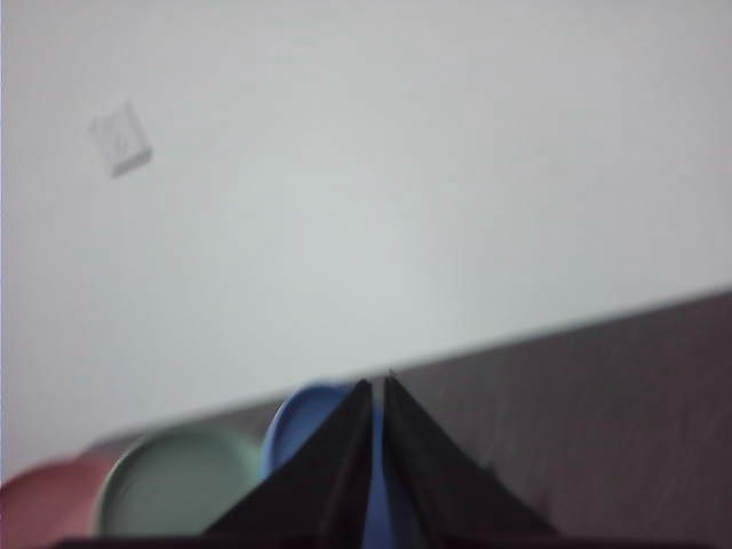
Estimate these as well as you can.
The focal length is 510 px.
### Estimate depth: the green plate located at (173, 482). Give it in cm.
about 43.8 centimeters

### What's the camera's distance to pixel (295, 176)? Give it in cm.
about 80.6 centimeters

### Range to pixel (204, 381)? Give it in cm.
about 99.3 centimeters

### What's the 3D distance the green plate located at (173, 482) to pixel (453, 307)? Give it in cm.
about 48.3 centimeters

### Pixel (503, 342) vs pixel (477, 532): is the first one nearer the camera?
no

